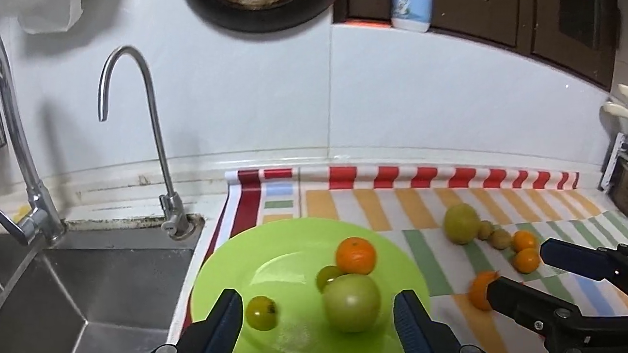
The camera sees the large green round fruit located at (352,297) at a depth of 225 millimeters.
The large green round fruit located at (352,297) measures 45 millimeters across.
